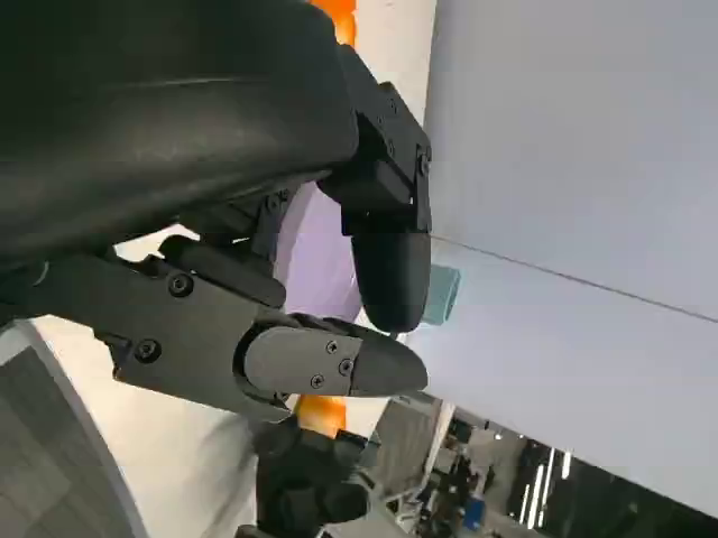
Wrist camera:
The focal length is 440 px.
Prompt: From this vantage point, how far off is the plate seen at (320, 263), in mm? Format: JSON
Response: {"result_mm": 426}

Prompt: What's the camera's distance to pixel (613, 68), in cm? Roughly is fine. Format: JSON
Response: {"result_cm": 47}

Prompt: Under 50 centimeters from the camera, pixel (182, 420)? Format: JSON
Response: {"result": true}

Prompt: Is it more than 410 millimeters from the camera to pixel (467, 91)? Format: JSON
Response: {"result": true}

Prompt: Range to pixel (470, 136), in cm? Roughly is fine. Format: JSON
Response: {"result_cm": 60}

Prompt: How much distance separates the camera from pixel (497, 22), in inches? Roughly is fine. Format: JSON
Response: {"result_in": 20}

